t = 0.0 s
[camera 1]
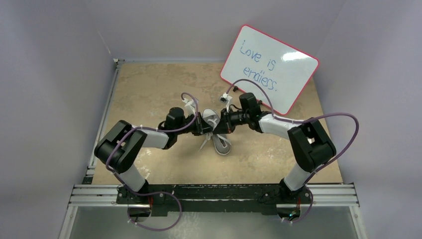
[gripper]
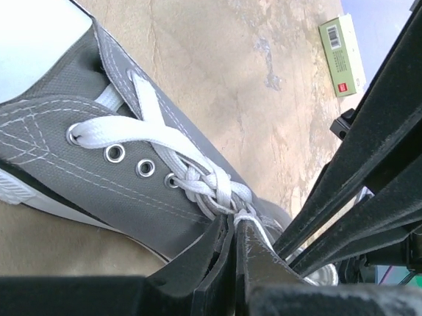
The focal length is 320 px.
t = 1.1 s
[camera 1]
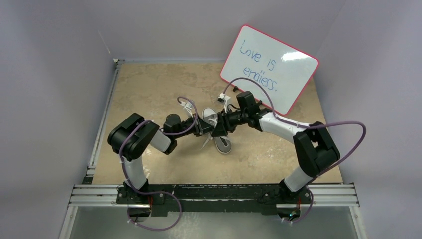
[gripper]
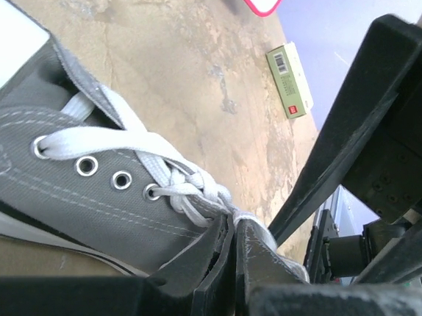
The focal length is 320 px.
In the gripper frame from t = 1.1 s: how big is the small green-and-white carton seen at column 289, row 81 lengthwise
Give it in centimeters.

11.3 cm

